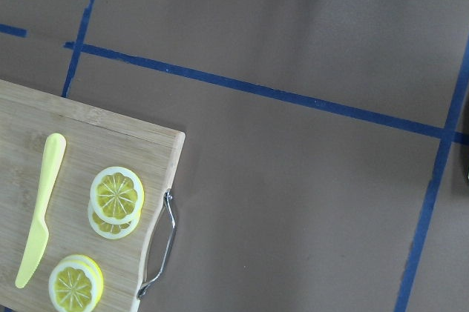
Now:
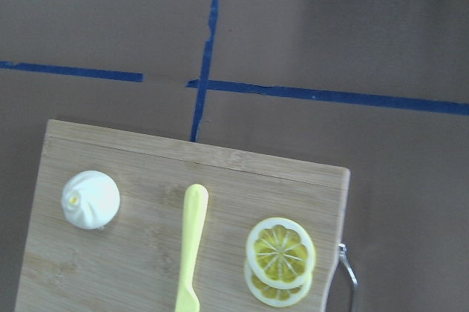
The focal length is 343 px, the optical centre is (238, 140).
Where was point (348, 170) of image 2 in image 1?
[182, 134]
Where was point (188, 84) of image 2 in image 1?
[65, 45]
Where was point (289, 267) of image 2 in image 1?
[122, 207]
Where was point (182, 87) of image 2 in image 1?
[60, 47]
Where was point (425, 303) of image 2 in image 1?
[226, 244]
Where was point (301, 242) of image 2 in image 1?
[134, 188]
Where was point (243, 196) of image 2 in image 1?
[95, 147]
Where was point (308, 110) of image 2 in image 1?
[161, 80]
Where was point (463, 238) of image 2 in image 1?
[260, 195]
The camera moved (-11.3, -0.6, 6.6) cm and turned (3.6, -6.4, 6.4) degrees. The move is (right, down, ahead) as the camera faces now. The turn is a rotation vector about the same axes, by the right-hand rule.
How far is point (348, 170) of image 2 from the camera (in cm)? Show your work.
In image 1: (182, 134)
Lens distortion: small
Corrected for the turn = (182, 134) rotated by (-3.6, 6.4, -6.4) degrees = (222, 160)
Disparity in x = 222 - 348 = -126 px
Pixels from centre = 222 - 238 = -16 px
Depth = (focal length · move right - pixels from centre · move ahead) / disparity = (343 · (-11.3) - (-16) · 6.6) / (-126) = (-3875.9 - (-105.6)) / (-126) = -3770.3 / (-126) = 29.9 cm
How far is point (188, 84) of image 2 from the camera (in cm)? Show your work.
In image 1: (65, 45)
Lens distortion: small
Corrected for the turn = (65, 45) rotated by (-3.6, 6.4, -6.4) degrees = (105, 88)
Disparity in x = 105 - 188 = -83 px
Pixels from centre = 105 - 238 = -133 px
Depth = (focal length · move right - pixels from centre · move ahead) / disparity = (343 · (-11.3) - (-133) · 6.6) / (-83) = (-3875.9 - (-877.8)) / (-83) = -2998.1 / (-83) = 36.1 cm
